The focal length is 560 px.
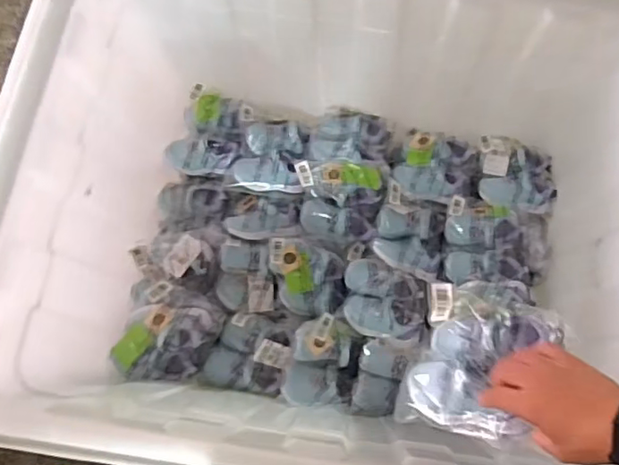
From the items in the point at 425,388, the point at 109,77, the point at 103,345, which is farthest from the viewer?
the point at 103,345

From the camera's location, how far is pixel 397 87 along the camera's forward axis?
1.102 metres

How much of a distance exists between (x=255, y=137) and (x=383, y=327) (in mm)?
460

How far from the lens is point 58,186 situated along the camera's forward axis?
86.9 cm

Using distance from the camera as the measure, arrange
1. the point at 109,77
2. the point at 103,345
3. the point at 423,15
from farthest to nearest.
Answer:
the point at 103,345, the point at 109,77, the point at 423,15

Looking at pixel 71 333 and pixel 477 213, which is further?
pixel 477 213

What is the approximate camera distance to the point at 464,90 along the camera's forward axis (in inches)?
42.62

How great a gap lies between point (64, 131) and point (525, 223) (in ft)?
2.733

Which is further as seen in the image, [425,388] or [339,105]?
[339,105]

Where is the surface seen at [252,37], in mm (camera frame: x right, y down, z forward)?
(-101, -354, 1022)

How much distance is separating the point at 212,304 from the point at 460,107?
2.101 ft

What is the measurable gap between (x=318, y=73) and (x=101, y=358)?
2.192 ft

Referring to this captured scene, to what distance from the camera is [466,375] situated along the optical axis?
626 mm

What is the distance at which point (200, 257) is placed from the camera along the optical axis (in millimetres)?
1085

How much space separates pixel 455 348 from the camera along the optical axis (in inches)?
26.36

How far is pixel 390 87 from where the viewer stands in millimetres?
1104

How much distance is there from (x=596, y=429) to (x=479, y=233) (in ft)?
2.073

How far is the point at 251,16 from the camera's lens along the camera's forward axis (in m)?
0.964

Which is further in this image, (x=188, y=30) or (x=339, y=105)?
(x=339, y=105)

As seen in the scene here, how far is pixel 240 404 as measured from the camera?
3.456 ft

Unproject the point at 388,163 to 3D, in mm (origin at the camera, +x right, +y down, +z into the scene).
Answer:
(173, -149, 1196)

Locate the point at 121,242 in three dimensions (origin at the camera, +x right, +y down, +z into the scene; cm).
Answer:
(-35.0, 1.8, 109.1)

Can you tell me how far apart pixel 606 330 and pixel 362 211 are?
1.638 ft
